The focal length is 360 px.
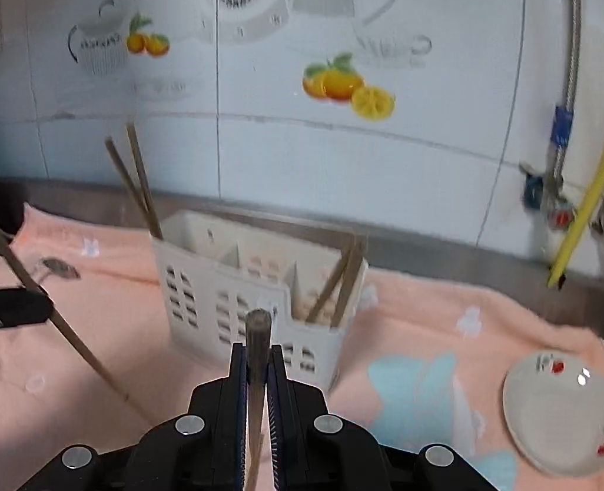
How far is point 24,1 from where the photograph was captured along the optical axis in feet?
1.095

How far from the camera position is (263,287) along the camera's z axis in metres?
0.279

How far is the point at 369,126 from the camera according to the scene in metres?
0.373

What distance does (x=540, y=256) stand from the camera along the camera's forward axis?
395 millimetres

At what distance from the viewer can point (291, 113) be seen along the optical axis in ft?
1.259

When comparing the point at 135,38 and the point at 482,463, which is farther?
the point at 135,38

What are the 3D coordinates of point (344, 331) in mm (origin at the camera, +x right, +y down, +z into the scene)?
(35, 69, 288)

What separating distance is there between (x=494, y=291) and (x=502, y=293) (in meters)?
0.015

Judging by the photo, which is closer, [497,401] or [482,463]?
[482,463]

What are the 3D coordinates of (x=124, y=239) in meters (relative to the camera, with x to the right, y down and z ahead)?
(-0.254, -0.010, 0.477)

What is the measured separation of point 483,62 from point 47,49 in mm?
568

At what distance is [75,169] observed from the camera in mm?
481

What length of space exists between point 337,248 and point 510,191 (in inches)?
8.70

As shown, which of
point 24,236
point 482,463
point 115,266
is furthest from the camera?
point 24,236

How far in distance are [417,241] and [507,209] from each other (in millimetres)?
121

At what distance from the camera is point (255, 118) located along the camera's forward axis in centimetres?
39.6

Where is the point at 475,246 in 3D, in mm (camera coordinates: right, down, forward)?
(215, 0, 411)

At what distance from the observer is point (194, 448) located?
0.067 meters

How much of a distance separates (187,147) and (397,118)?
254 millimetres

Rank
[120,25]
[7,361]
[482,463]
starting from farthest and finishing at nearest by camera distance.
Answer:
[120,25] > [7,361] > [482,463]

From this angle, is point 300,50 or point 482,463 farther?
point 300,50

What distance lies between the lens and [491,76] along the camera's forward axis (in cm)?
31.3

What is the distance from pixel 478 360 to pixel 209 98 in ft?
1.486
